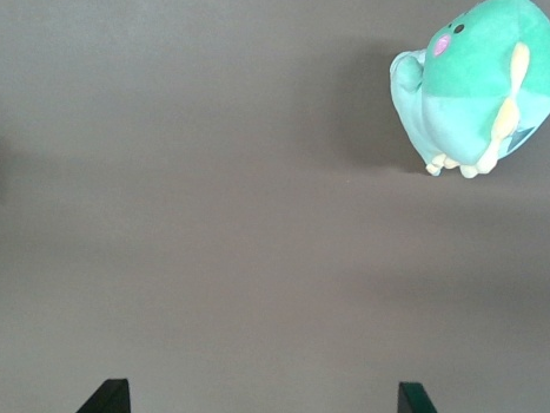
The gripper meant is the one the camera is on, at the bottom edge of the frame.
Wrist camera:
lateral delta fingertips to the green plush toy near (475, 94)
Should be 14.2 cm right.
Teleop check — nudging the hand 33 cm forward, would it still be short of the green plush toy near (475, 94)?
no
